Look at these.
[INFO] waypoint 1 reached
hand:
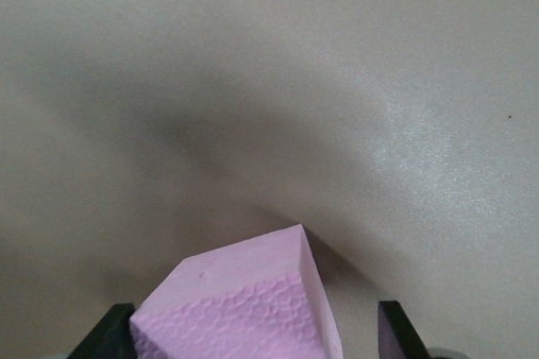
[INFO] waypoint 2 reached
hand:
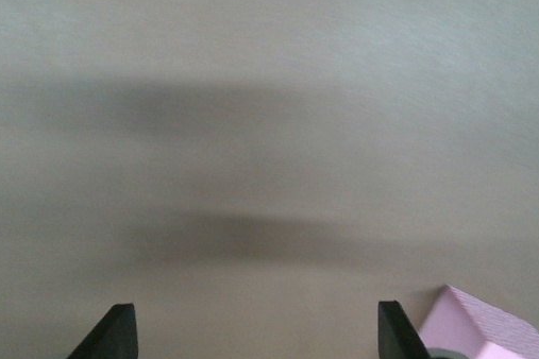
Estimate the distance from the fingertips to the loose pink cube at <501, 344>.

0.132 m

